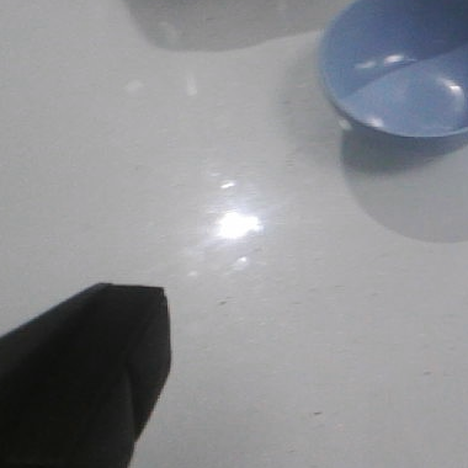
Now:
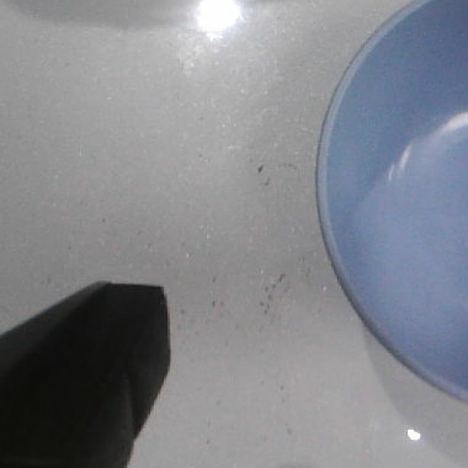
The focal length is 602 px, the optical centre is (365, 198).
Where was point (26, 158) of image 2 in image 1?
[156, 105]
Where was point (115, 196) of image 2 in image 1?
[203, 118]
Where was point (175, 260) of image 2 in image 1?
[236, 144]
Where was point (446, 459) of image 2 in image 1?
[393, 226]
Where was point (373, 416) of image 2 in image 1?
[350, 208]
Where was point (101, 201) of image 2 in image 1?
[196, 121]
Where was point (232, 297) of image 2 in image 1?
[268, 159]
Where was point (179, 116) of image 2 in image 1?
[237, 83]
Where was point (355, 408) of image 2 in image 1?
[339, 205]
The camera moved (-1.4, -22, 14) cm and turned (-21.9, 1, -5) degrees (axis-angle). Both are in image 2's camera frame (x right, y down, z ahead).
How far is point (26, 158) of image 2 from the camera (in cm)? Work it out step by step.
Same point in image 1: (156, 105)
Lens distortion: small
Corrected for the turn = (156, 105) rotated by (21.9, -1, 5) degrees = (132, -184)
Shift in y = -184 − 158 = -342 px
Pixels from centre = -184 − 198 = -382 px
Depth = (focal length × move down − pixels from centre × move ahead) ÷ shift = (602 × (-22) − (-382) × 14) ÷ (-342) = (-13244 − (-5348)) ÷ (-342) = -7896 ÷ (-342) = 23.1 cm
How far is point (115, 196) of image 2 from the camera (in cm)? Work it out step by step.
Same point in image 1: (203, 118)
Lens distortion: small
Corrected for the turn = (203, 118) rotated by (21.9, -1, 5) degrees = (187, -161)
Shift in y = -161 − 196 = -357 px
Pixels from centre = -161 − 198 = -359 px
Depth = (focal length × move down − pixels from centre × move ahead) ÷ shift = (602 × (-22) − (-359) × 14) ÷ (-357) = (-13244 − (-5026)) ÷ (-357) = -8218 ÷ (-357) = 23.0 cm
